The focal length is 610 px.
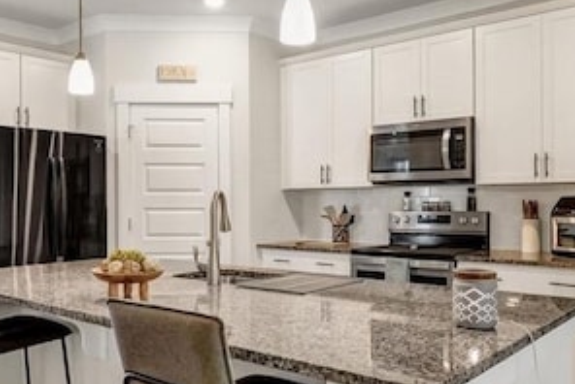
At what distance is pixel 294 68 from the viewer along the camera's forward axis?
495cm

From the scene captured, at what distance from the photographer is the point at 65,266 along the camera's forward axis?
2.96m

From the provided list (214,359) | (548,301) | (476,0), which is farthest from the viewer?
(476,0)

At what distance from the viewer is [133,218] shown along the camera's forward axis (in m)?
4.55

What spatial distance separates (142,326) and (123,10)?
11.9ft

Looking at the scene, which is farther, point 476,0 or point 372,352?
point 476,0

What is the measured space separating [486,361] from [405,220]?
332 cm

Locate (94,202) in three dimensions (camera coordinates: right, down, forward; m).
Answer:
(-1.42, 0.08, 4.36)

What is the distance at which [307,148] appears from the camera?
4.86 m

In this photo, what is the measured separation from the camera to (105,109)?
4.61m

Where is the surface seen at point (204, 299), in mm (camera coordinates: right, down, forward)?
(-283, 366, 2040)

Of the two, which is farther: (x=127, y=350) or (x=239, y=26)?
(x=239, y=26)

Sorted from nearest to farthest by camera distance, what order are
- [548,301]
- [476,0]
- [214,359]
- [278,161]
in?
[214,359], [548,301], [476,0], [278,161]

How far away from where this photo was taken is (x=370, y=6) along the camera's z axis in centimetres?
449

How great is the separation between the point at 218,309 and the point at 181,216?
2.82 m

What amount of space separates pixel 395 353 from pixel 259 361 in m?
0.30

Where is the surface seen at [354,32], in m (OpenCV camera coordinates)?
(0.51, -1.25, 4.87)

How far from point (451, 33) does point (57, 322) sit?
10.1ft

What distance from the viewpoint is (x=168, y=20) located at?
4633 millimetres

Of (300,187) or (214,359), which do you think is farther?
(300,187)

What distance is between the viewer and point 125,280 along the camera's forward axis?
1921 millimetres

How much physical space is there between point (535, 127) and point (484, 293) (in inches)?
100

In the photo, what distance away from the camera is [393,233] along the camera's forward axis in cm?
463
